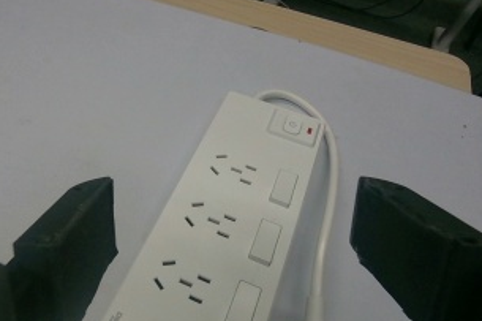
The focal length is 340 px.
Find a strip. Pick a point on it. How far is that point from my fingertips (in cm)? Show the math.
Where the fingertips would meet: at (228, 196), depth ≈ 11.2 cm
Strip: at (223, 242), depth ≈ 21.8 cm
Forward = object depth − fingertip depth = 21.8 − 11.2 = 10.6 cm
Right of the fingertips ≈ 0.5 cm
Down from the fingertips ≈ 3.5 cm
Distance = √(forward² + right² + down²) = √(10.6² + 0.5² + 3.5²) = 11.2 cm
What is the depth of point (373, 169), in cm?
28.6
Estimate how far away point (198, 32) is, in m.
0.378
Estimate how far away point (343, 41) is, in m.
0.418
